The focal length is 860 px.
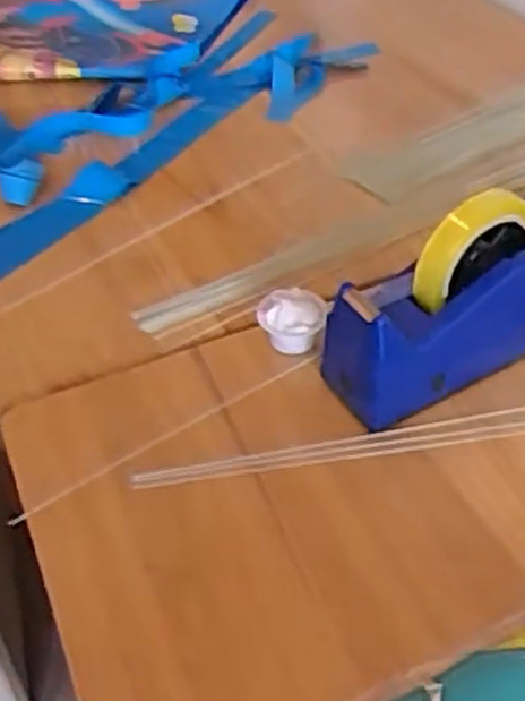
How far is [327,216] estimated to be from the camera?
82.2 cm

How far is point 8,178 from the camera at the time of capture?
838 millimetres

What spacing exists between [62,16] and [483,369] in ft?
2.789

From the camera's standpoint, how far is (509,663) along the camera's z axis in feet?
1.474

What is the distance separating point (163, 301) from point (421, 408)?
0.783ft

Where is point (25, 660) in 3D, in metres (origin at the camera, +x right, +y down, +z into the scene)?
(-0.276, 0.358, 1.037)

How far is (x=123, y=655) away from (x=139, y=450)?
143 mm

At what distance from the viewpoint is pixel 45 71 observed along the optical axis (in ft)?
3.421

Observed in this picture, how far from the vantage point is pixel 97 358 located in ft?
2.254

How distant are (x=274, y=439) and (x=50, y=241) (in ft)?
1.093

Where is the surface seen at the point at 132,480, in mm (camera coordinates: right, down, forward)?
(-88, 87, 596)

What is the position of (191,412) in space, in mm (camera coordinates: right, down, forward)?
(-52, 45, 639)

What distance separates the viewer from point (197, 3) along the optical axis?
117.0cm

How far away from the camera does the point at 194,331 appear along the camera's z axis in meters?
0.707

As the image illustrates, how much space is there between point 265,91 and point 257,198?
224 millimetres

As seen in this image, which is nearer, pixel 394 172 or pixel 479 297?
pixel 479 297

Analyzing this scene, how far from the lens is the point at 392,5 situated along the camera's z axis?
3.889 ft

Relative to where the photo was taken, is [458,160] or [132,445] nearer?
[132,445]

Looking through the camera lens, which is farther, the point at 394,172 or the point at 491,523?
the point at 394,172

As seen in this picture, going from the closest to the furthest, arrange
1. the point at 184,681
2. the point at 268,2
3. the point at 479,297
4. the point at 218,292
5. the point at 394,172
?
the point at 184,681, the point at 479,297, the point at 218,292, the point at 394,172, the point at 268,2

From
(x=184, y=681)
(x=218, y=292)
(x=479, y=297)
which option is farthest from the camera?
(x=218, y=292)

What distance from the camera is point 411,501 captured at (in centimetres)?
57.1

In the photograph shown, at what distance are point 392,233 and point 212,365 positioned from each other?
0.775 ft
